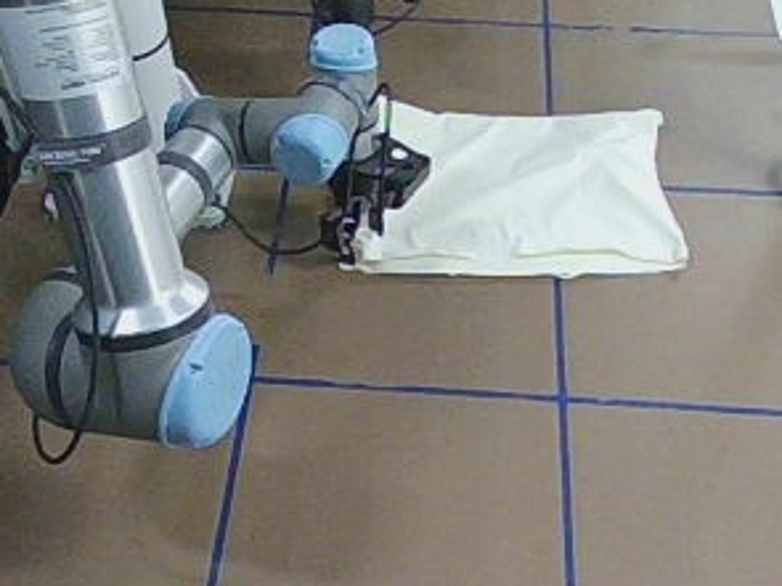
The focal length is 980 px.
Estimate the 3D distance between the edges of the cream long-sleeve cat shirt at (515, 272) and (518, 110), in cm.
32.1
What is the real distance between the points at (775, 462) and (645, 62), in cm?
78.9
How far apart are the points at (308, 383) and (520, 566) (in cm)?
35.9
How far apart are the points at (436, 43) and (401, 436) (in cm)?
80.7
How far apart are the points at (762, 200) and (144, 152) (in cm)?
103.2
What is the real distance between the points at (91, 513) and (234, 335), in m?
0.415
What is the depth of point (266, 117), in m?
1.092
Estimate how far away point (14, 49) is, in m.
0.677
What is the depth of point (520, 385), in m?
1.250
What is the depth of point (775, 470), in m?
1.178
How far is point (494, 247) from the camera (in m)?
1.373
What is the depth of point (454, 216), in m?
1.406
